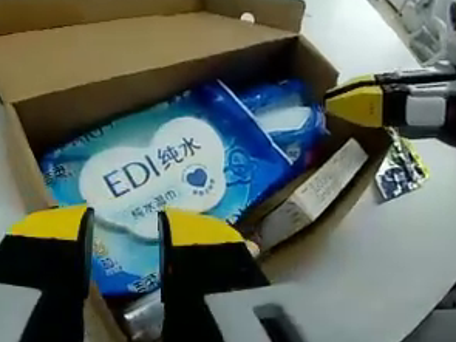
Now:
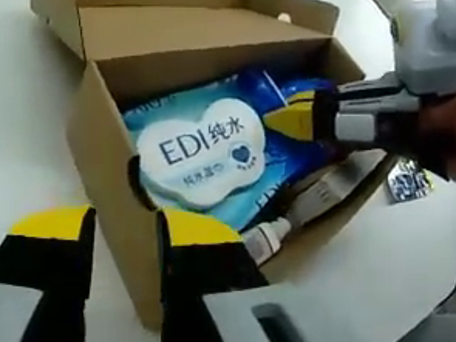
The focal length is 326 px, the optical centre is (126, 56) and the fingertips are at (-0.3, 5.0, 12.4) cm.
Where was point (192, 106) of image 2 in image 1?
[139, 130]
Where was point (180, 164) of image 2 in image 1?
[127, 196]
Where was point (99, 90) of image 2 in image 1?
[18, 132]
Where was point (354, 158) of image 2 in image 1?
[333, 165]
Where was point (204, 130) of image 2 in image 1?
[153, 156]
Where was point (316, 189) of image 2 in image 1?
[286, 208]
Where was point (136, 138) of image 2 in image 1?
[80, 172]
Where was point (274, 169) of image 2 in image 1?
[237, 190]
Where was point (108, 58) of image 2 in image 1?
[27, 97]
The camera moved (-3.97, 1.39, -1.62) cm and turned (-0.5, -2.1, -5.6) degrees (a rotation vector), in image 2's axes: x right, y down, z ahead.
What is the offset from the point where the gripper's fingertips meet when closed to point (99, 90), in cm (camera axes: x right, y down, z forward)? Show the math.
Match in image 1: (18, 132)
Lens distortion: too large to triangulate
Depth ≈ 17.6 cm
Right of the camera = (x - centre x) * depth / focal length = (99 - 126) * 17.6 / 326 = -1.5 cm
Down from the camera = (y - centre y) * depth / focal length = (90 - 56) * 17.6 / 326 = 1.8 cm
From the fingertips = (right, down, depth) - fingertips = (-1.5, 1.8, 17.6) - (-0.3, 5.0, 12.4) = (-1.2, -3.2, 5.2) cm
Between the fingers? no
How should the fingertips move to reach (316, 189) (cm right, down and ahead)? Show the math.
Match in image 1: (286, 208)
Lens distortion: too large to triangulate
Depth ≈ 21.0 cm
Right of the camera ≈ 15.0 cm
Down from the camera ≈ 10.4 cm
From the fingertips = (right, down, depth) - fingertips = (15.0, 10.4, 21.0) - (-0.3, 5.0, 12.4) = (15.3, 5.4, 8.6) cm
Between the fingers? no
